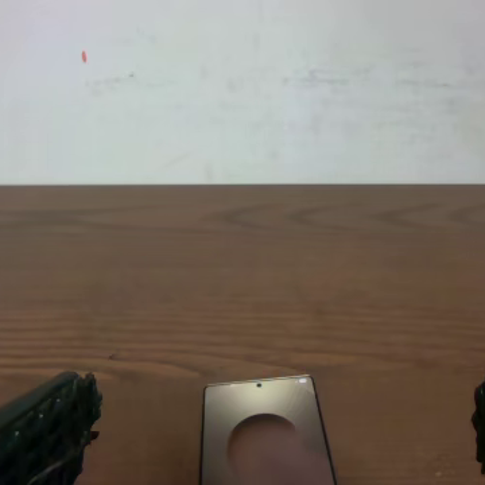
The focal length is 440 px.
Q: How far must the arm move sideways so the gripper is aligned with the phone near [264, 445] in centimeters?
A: left 1.3
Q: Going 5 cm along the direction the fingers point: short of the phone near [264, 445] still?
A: Yes.
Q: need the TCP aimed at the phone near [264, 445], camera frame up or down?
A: down
